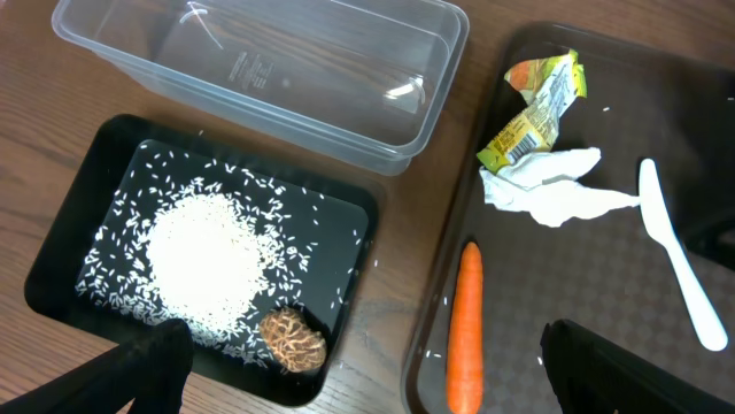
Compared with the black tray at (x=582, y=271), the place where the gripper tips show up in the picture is lower.
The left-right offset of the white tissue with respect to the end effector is 5.7 in right.
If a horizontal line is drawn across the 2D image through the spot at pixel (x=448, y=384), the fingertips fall above it.
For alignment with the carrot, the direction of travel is right.
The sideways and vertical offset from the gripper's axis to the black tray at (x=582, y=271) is 7.6 in right and 5.1 in down.
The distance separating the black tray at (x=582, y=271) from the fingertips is 12.3 in.
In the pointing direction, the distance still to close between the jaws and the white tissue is 9.0 in.
